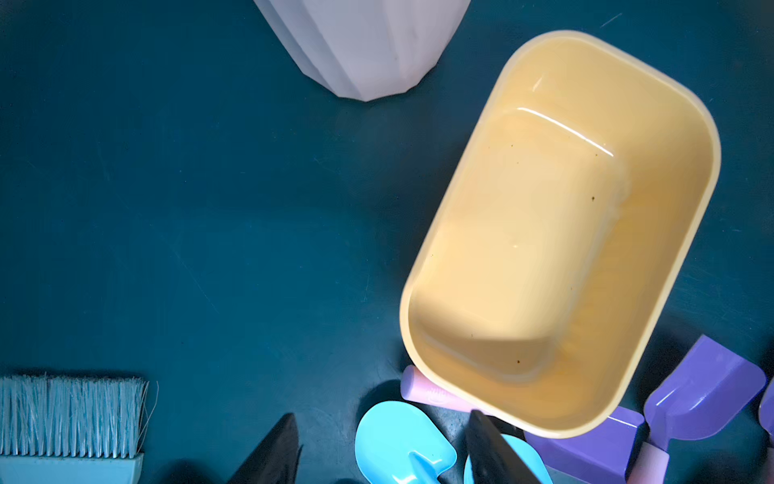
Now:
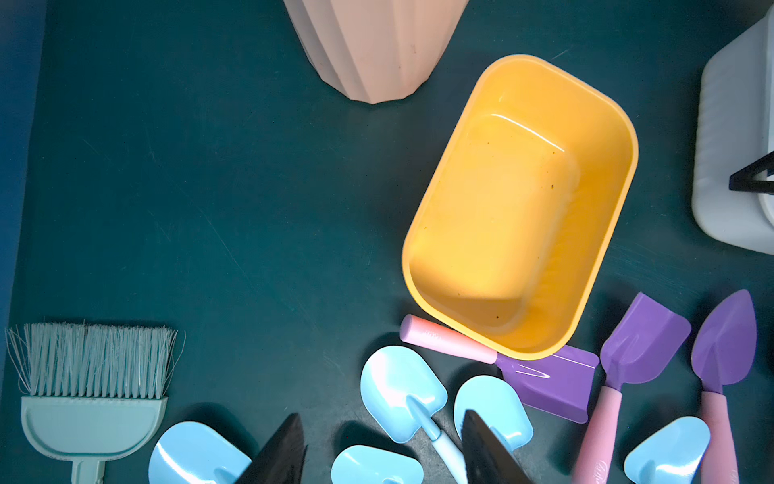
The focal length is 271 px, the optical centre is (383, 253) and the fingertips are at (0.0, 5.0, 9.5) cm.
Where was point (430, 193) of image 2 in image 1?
[441, 216]
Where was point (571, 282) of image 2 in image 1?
[618, 331]
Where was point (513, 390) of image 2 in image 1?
[535, 451]
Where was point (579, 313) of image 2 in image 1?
[626, 380]
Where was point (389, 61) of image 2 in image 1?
[383, 53]
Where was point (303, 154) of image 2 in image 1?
[284, 169]
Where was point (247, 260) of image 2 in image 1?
[223, 299]
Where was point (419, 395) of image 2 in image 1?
[424, 453]
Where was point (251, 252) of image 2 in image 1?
[227, 290]
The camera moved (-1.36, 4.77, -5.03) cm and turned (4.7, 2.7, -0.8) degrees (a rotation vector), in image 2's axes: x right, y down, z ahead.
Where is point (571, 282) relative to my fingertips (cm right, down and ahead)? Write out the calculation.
Match in image 1: (618, 331)
Lens distortion: small
Corrected for the turn = (618, 331) rotated by (-4.7, -2.7, 0.8) degrees = (601, 355)
Disparity in y = 355 - 282 = 73 px
Pixels from centre = 355 - 253 = 102 px
Depth = (focal length * move down - pixels from centre * move ahead) / disparity = (271 * 4.77 - 102 * (-5.03)) / 73 = (1292.67 - (-513.06)) / 73 = 1805.73 / 73 = 24.7 cm
Right of the camera: about 17.2 cm
Down from the camera: about 2.5 cm
Offset = (right, down, depth) - fingertips = (17.2, 2.5, 24.7) - (0.0, 5.0, 9.5) = (17.2, -2.5, 15.2) cm
Between the fingers? no
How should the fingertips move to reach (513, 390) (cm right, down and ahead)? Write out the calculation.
Match in image 1: (535, 451)
Lens distortion: small
Corrected for the turn = (535, 451) rotated by (-4.7, -2.7, 0.8) degrees = (525, 484)
Disparity in y = 484 - 390 = 94 px
Pixels from centre = 484 - 253 = 231 px
Depth = (focal length * move down - pixels from centre * move ahead) / disparity = (271 * 4.77 - 231 * (-5.03)) / 94 = (1292.67 - (-1161.93)) / 94 = 2454.6 / 94 = 26.1 cm
Right of the camera: about 12.6 cm
Down from the camera: about 12.3 cm
Offset = (right, down, depth) - fingertips = (12.6, 12.3, 26.1) - (0.0, 5.0, 9.5) = (12.6, 7.3, 16.6) cm
Between the fingers? no
